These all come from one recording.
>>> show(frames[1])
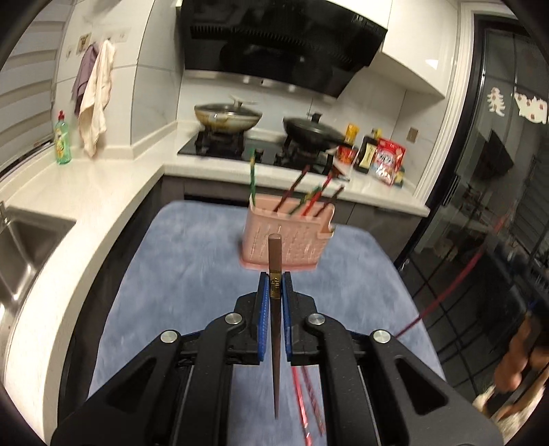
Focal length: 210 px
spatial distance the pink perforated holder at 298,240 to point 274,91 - 101.7 centimeters
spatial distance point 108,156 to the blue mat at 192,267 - 60.0 centimeters
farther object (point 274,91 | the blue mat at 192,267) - point 274,91
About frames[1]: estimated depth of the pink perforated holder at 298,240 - 42.1 centimeters
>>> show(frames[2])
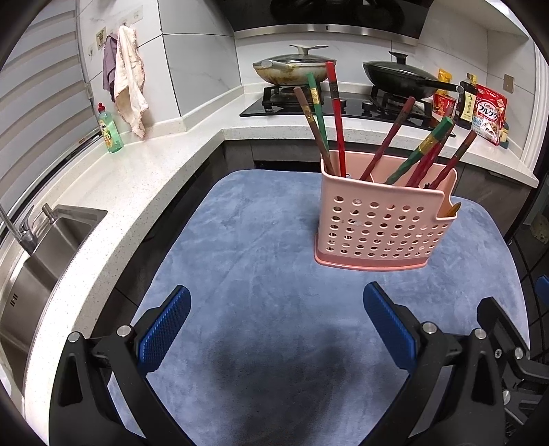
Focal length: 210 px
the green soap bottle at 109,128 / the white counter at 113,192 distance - 43.3 centimeters
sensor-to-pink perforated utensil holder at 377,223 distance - 21.4 centimeters
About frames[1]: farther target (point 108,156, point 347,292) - point 108,156
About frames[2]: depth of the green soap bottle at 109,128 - 57.5 centimeters
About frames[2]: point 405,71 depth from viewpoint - 45.8 centimeters
